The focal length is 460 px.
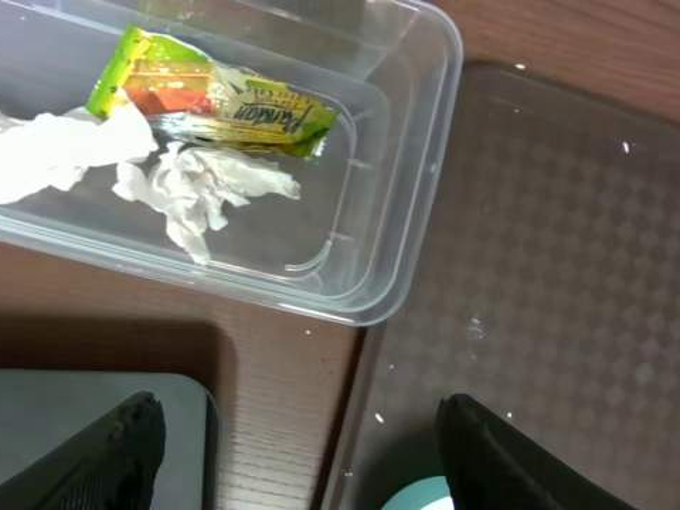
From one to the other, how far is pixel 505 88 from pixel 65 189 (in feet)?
0.899

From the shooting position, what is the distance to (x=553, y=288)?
310 millimetres

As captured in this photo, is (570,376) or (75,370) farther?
(570,376)

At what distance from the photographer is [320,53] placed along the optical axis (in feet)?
0.883

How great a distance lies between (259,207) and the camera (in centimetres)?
27.2

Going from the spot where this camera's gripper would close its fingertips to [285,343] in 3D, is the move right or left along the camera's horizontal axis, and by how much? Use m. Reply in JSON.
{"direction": "left", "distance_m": 0.024}

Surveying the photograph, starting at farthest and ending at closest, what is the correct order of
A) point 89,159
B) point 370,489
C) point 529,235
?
point 529,235, point 370,489, point 89,159

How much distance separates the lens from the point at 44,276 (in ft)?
0.815

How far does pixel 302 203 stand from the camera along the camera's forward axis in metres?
0.278

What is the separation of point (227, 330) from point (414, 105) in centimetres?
16.1

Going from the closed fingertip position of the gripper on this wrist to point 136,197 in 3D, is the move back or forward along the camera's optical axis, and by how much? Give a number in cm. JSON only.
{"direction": "forward", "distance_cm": 12.8}

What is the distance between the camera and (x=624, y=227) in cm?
32.2

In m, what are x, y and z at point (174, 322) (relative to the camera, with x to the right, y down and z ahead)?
(-0.097, 0.039, 0.262)

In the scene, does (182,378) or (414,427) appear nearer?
(182,378)

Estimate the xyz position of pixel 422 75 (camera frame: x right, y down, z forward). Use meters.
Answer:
(0.036, -0.079, 0.206)

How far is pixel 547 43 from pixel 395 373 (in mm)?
239

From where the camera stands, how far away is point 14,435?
9.46 inches

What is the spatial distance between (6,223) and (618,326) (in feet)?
1.260

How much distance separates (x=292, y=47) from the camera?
0.877 feet

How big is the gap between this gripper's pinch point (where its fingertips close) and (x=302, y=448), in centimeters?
19.8

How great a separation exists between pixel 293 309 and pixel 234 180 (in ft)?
0.282

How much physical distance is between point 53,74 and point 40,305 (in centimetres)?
13.4

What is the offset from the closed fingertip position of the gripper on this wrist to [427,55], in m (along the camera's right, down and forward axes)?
(0.046, -0.119, 0.105)

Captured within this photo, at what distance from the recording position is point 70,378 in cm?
24.7

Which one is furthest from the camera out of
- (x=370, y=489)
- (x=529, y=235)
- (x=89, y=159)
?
(x=529, y=235)

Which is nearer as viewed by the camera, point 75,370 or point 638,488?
point 75,370

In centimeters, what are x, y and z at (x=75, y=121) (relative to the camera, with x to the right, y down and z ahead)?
(-13.4, -6.8, 22.2)
